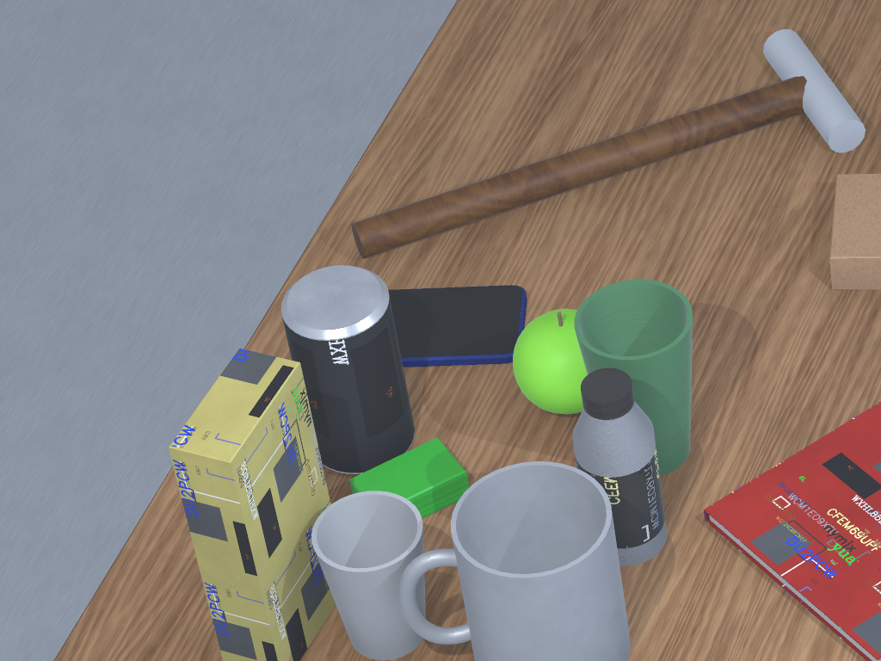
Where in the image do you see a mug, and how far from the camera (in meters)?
(529, 540), 2.119 meters

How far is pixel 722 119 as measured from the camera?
242.2cm

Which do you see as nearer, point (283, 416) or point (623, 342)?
point (283, 416)

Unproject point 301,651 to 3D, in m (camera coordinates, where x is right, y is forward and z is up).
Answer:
(-0.082, 2.138, -0.189)

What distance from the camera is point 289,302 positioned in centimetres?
219.1

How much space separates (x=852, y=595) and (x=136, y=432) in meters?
1.344

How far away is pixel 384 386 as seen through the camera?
220.6 centimetres

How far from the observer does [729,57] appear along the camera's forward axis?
8.216ft

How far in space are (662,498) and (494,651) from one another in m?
0.155

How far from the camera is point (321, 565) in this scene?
2.091 meters

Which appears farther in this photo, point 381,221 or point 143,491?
point 143,491

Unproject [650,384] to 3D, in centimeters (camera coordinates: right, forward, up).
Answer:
(12.5, 215.0, -3.2)

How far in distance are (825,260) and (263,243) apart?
125.4cm

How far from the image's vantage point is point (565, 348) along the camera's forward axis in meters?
2.224

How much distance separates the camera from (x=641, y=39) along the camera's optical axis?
2.532m

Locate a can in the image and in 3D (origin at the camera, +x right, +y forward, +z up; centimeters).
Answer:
(349,367), at (-5.5, 218.3, -2.2)

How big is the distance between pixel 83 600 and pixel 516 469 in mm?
1182

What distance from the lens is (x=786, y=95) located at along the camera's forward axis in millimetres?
2429

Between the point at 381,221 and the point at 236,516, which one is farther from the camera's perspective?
the point at 381,221
